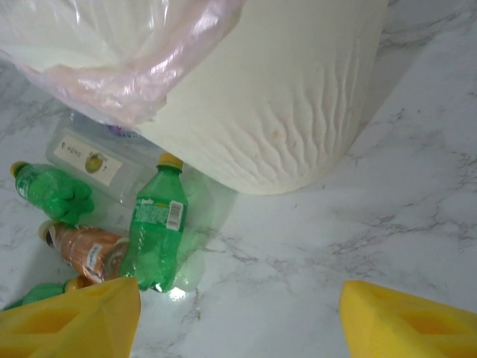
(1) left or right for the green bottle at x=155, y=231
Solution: left
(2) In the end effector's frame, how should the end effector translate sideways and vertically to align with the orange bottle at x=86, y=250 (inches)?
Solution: left by 6.9, then down by 5.4
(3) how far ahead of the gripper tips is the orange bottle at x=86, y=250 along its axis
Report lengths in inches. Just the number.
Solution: 7.7
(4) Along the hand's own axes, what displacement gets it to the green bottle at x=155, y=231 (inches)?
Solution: left by 3.6, then down by 4.3, then forward by 7.7
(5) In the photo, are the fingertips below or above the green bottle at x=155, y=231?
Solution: Below.
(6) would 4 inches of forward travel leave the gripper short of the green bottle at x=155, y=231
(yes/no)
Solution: Yes.
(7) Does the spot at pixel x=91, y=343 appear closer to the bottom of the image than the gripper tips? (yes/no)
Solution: Yes.
